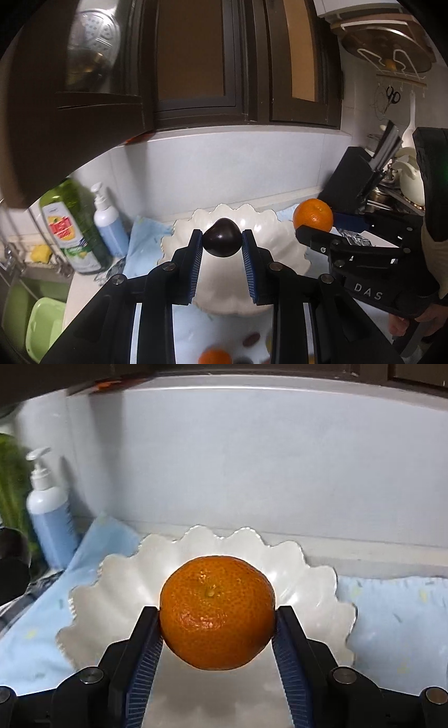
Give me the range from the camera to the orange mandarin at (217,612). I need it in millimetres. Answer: 104 millimeters
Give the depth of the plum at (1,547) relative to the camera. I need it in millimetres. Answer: 117 millimeters
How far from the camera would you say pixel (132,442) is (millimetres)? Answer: 380 millimeters
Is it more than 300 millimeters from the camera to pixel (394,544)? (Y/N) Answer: Y
